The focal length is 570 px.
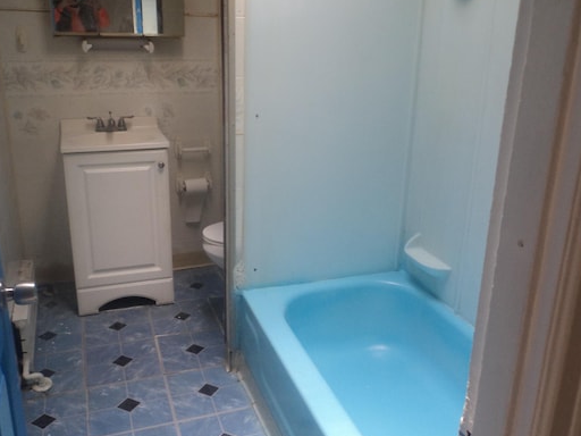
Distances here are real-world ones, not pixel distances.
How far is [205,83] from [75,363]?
163cm

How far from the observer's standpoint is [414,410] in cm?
213

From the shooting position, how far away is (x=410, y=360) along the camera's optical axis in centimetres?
242

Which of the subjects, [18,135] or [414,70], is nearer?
[414,70]

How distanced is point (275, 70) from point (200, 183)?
4.27ft

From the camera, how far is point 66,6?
9.31 ft

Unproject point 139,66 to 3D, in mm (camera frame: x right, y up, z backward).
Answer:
(-817, 818, -3096)

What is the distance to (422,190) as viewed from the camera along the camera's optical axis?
2421 millimetres

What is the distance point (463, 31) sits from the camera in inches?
81.0

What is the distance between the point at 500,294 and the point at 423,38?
6.11 feet

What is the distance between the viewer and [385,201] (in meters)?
2.52

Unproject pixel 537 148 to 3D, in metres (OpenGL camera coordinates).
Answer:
(0.25, 0.07, -0.58)

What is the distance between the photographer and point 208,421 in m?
2.22

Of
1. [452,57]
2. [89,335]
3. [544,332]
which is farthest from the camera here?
[89,335]

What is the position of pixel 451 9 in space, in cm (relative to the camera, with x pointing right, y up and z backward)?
(60, 78, -212)

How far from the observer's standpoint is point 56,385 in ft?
7.95

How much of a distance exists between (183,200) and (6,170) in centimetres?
97

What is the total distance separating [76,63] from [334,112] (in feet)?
4.93

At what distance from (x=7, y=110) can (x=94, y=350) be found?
1301 millimetres

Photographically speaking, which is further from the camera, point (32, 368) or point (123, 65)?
point (123, 65)

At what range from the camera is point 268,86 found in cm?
218

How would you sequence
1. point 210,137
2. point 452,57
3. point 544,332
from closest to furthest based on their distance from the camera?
point 544,332
point 452,57
point 210,137
